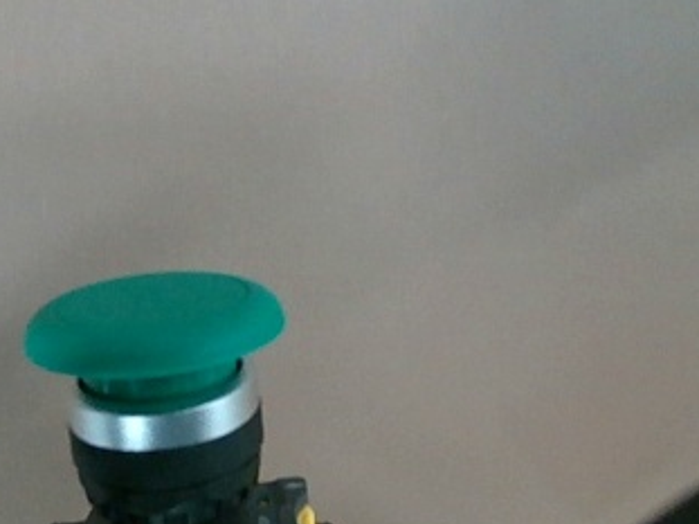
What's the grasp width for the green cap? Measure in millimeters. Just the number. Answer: 37
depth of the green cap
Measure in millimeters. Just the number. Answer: 126
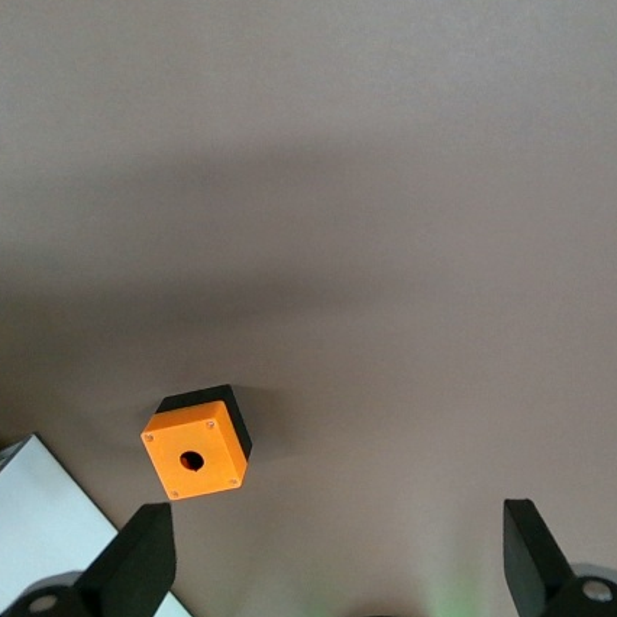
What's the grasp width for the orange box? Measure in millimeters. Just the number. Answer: 94
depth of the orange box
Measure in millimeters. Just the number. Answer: 503
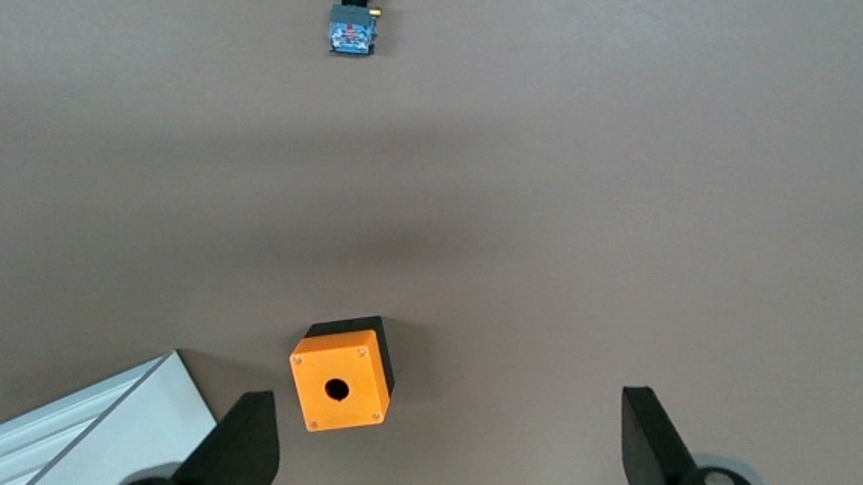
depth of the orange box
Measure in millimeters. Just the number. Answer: 516
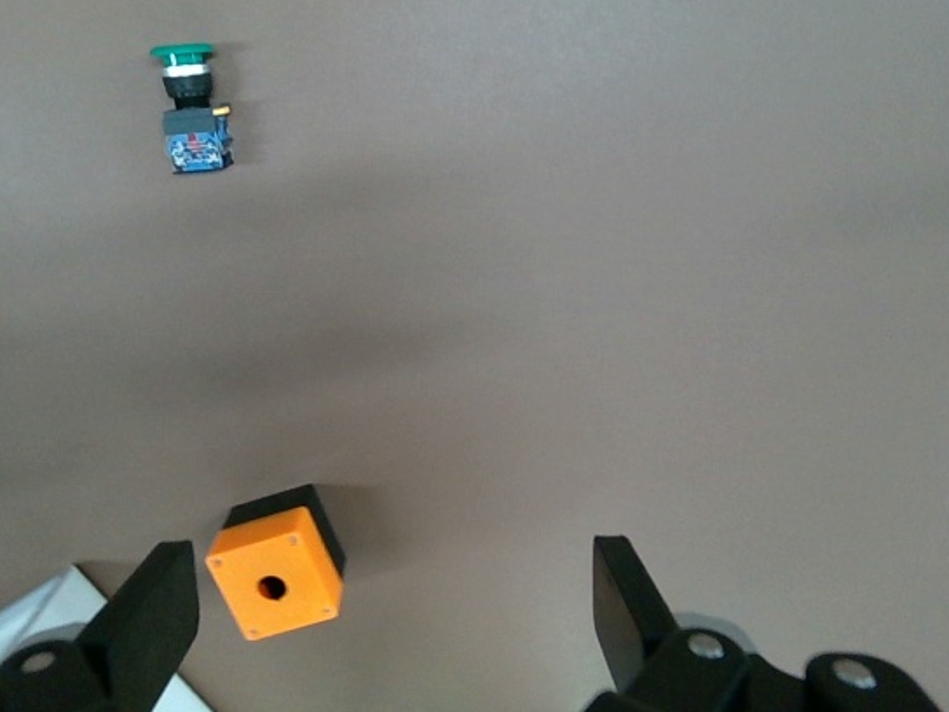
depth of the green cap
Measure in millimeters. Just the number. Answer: 412
